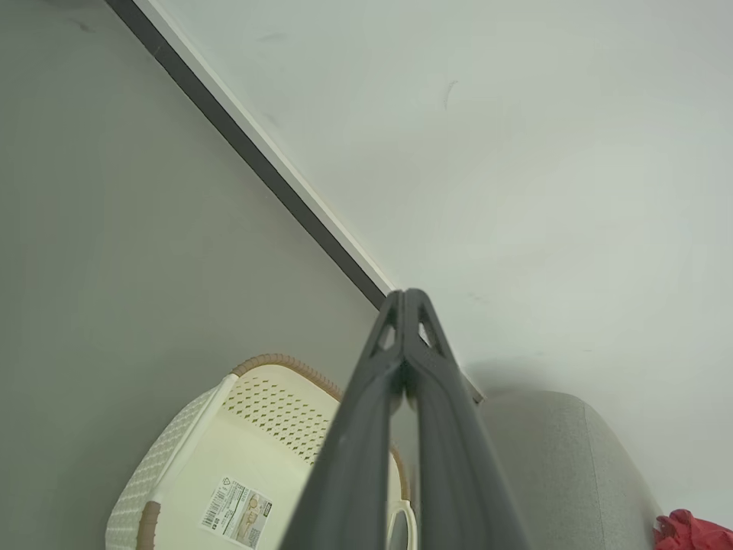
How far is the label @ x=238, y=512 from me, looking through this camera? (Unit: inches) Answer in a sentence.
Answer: Along the camera's viewing axis, the label @ x=238, y=512 is 18 in out.
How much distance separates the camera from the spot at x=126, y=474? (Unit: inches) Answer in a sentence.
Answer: Relative to the camera, the spot at x=126, y=474 sits at a depth of 15 in.
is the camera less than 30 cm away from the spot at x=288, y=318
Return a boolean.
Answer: false
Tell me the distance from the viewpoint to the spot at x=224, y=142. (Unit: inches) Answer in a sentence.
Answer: The spot at x=224, y=142 lies at roughly 25 in from the camera.
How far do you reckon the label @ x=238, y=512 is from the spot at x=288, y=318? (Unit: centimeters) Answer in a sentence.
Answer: distance from the label @ x=238, y=512 to the spot at x=288, y=318 is roughly 26 cm
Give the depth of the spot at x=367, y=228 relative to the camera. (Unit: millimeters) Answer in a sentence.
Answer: The z-distance from the camera to the spot at x=367, y=228 is 667 mm.
